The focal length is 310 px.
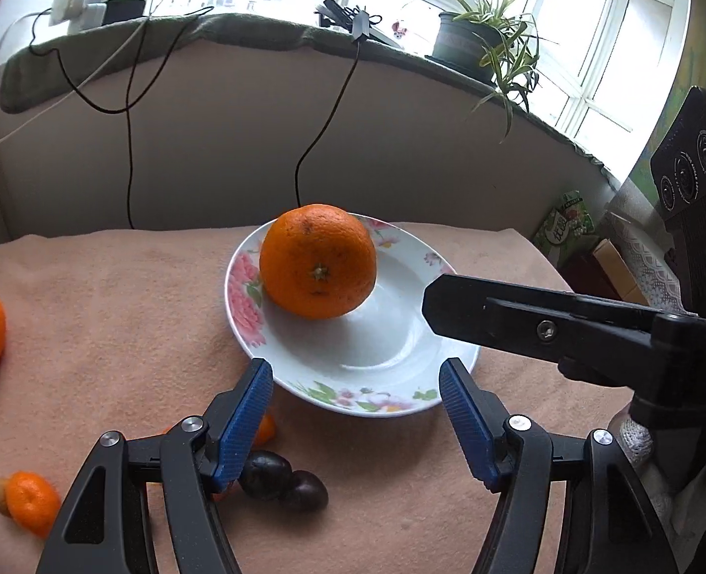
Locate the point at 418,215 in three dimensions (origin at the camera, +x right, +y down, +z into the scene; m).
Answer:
(0.118, -0.128, 0.533)

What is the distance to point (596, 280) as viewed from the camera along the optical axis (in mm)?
607

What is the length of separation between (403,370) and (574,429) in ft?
0.560

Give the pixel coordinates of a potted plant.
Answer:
(481, 42)

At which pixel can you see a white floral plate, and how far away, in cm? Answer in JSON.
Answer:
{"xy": [402, 356], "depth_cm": 20.3}

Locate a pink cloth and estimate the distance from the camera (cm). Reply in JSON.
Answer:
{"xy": [113, 311], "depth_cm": 16.3}

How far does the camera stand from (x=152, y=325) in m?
0.168

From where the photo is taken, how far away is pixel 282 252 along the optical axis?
0.544 feet

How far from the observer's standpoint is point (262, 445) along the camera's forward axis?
142mm

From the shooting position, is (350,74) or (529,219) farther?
(529,219)

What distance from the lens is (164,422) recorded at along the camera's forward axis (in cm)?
13.1

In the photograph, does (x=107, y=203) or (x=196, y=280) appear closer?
(x=196, y=280)

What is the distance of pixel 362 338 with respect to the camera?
0.209 metres

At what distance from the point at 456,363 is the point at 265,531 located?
121 millimetres

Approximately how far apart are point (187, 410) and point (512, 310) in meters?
0.162

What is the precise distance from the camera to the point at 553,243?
0.694 m

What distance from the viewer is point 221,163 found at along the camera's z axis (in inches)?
13.11

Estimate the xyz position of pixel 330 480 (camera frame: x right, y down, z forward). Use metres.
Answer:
(-0.012, 0.102, 0.138)

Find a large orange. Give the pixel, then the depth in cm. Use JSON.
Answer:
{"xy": [319, 261], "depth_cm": 16.5}

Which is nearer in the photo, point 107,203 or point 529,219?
point 107,203

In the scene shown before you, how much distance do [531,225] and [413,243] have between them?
0.629 metres
